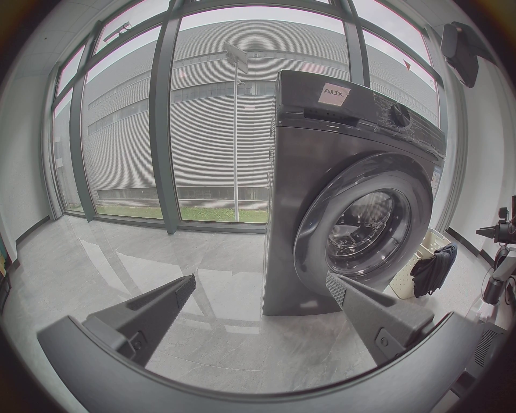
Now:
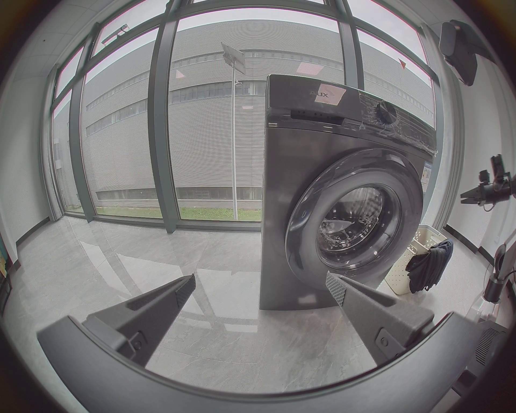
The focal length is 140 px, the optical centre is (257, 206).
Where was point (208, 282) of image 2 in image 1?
[209, 286]
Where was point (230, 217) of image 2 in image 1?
[231, 217]
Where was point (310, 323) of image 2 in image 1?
[314, 328]
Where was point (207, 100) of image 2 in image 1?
[209, 98]
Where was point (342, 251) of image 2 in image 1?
[350, 256]
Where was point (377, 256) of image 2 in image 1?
[385, 262]
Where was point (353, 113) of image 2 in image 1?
[368, 115]
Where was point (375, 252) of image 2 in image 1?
[383, 257]
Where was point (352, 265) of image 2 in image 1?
[360, 270]
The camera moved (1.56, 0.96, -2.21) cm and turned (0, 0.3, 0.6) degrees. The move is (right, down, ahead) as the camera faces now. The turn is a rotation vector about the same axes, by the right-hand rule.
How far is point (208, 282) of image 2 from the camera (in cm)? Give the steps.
Match in image 1: (209, 286)
Lens distortion: too large to triangulate
Depth ≈ 69.4 cm
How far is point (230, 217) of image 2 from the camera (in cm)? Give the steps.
Match in image 1: (231, 217)
Lens distortion: small
With the camera's turn undone = (231, 217) rotated by (0, -0.3, -0.6) degrees = (230, 217)
Disparity in x = 230 - 230 = 0 px, too small to triangulate
Depth ≈ 122.3 cm
